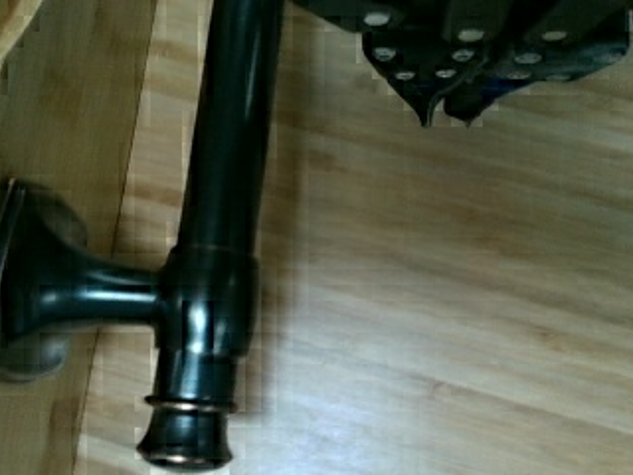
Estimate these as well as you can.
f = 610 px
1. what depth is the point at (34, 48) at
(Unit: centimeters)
Roughly 16.2 centimeters
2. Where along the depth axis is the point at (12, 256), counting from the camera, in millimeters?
Roughly 147 millimeters
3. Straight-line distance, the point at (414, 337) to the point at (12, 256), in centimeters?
Roughly 13.4 centimeters
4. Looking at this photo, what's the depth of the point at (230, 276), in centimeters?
Roughly 16.2 centimeters
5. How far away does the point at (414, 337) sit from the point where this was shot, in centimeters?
Roughly 22.0 centimeters
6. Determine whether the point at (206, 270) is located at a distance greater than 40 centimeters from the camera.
Nope
